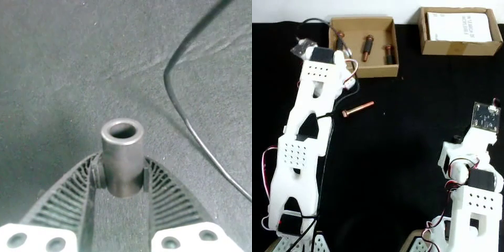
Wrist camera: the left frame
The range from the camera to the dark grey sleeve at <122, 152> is 10.7 centimeters.
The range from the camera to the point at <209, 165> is 19.1 centimeters.
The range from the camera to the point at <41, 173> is 19.8 centimeters.
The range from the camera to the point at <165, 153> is 19.5 centimeters.
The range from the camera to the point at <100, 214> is 19.1 centimeters.
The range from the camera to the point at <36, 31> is 22.2 centimeters.
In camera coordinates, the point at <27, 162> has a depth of 20.0 centimeters.
